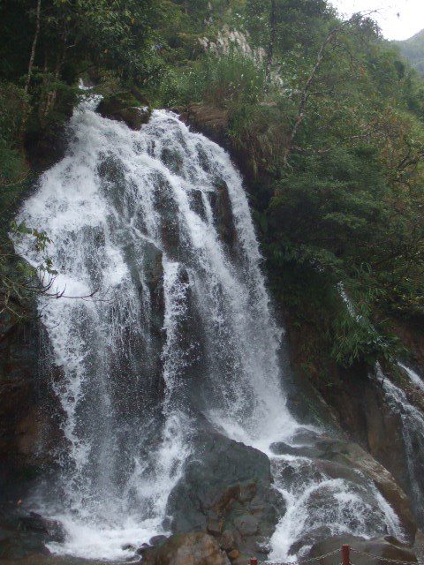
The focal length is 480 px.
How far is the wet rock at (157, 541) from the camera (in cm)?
591.8
